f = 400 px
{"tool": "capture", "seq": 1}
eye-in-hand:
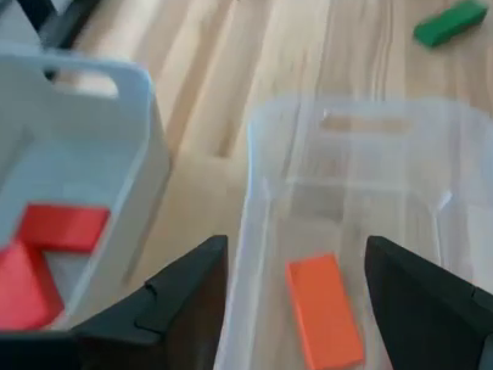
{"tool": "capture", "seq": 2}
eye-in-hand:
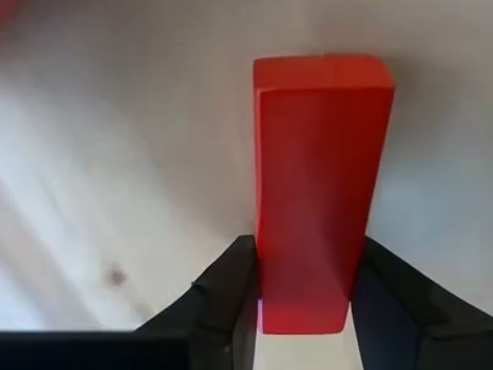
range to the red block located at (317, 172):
2.9 inches
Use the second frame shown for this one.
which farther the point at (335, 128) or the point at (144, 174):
the point at (144, 174)
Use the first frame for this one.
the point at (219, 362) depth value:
9.3 inches
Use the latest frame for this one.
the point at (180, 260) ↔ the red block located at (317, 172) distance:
2.3 inches
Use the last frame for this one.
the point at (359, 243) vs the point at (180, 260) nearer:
the point at (359, 243)
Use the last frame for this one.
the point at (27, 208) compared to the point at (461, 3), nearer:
the point at (461, 3)
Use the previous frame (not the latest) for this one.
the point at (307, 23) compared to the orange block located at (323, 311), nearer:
the orange block located at (323, 311)
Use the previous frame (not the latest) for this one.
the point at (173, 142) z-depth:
12.8 inches
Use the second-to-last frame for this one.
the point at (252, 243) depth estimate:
10.8 inches
